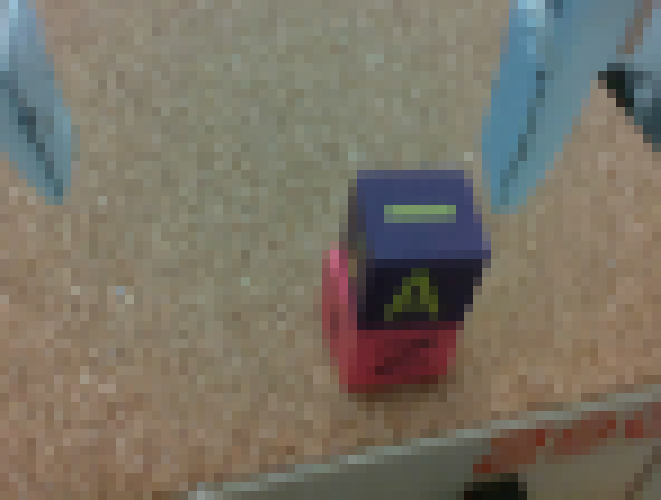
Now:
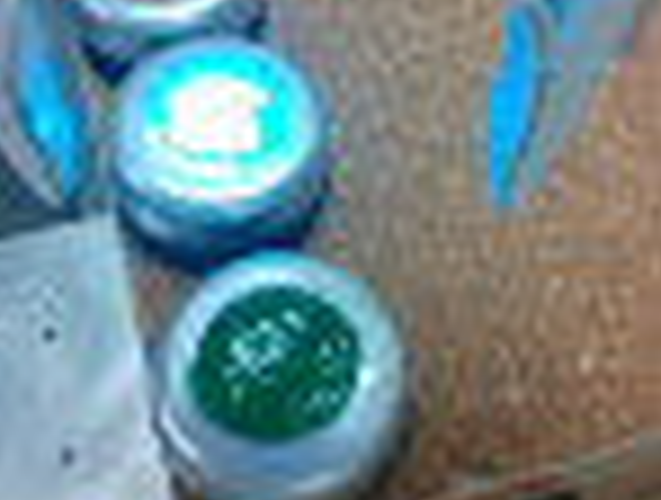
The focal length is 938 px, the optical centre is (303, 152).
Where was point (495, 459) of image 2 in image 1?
out of view
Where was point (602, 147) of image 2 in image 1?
[57, 270]
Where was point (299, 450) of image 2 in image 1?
out of view
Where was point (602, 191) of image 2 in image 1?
[37, 311]
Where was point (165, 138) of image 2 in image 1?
out of view
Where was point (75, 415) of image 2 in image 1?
out of view
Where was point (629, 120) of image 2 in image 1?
[93, 247]
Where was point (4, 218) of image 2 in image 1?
out of view
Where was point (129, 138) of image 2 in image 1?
out of view
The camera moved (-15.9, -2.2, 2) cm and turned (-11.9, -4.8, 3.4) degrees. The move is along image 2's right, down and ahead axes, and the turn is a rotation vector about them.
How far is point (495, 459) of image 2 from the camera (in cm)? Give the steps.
In image 1: out of view, so can't triangulate
Depth by eye ≈ 26.1 cm
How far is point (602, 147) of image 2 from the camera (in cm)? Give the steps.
In image 1: (57, 270)
Lens distortion: small
Without the rotation = (57, 270) rotated by (11.9, 4.8, -3.4) degrees = (142, 86)
Disparity in x = 142 − 602 = -460 px
Pixels from centre = 142 − 303 = -161 px
Depth = (focal length × move right − pixels from centre × move ahead) ÷ disparity = (938 × (-15.9) − (-161) × 2) ÷ (-460) = (-14914.2 − (-322)) ÷ (-460) = -14592.2 ÷ (-460) = 31.7 cm
